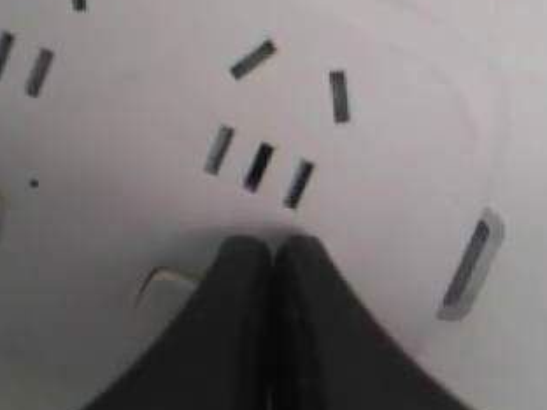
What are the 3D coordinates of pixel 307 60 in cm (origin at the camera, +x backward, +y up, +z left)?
(-12.0, 2.0, -0.5)

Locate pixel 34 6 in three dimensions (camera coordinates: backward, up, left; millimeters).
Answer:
(-121, 28, 34)

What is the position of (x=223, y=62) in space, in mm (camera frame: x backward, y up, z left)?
(-121, 20, 7)

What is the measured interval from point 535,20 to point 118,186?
66mm

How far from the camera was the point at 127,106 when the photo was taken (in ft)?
0.402

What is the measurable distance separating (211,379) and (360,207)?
4.8cm

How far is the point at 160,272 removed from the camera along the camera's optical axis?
128mm

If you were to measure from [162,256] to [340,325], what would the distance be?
0.042m

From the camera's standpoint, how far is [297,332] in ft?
0.305

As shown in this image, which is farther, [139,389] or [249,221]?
[249,221]

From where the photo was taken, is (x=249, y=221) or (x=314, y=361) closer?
(x=314, y=361)

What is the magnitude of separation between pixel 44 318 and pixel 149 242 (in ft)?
0.065

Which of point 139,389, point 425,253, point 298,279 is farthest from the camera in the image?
point 425,253

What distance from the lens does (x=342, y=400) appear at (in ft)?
0.254

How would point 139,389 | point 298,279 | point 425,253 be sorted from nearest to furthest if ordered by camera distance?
point 139,389
point 298,279
point 425,253

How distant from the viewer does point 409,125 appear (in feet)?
0.396

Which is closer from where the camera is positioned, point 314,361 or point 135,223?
point 314,361

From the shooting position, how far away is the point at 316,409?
7.7 centimetres

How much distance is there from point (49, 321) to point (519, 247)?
0.072m

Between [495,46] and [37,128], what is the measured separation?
6.8 cm

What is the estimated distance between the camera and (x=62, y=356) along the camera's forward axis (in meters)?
0.132

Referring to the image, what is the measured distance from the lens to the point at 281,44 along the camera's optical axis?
4.71 inches

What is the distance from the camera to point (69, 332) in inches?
5.15
